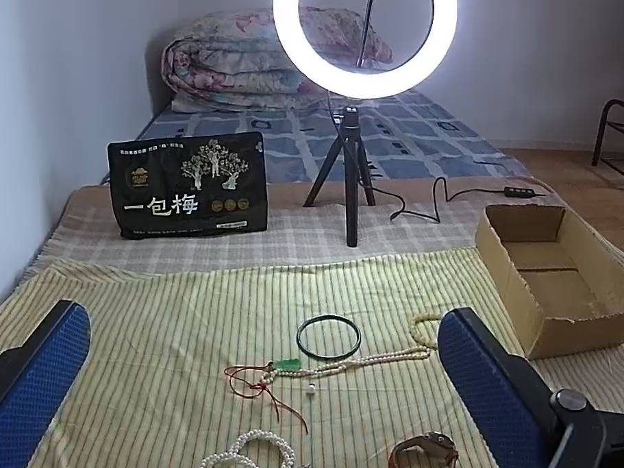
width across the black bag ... 15cm
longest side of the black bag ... 23cm
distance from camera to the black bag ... 62cm
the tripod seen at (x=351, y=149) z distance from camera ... 62cm
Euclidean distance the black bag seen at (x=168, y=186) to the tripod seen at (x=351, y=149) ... 28cm
